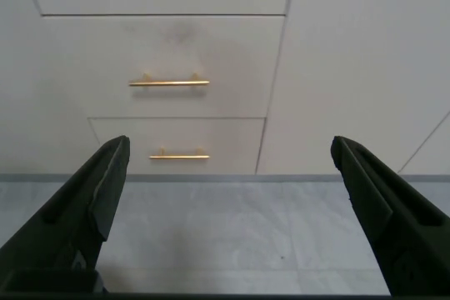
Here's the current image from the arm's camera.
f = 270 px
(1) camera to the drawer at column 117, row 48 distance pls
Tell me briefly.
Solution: The camera is 49.3 cm from the drawer at column 117, row 48.
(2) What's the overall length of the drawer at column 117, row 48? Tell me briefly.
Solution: That's around 41.4 cm.
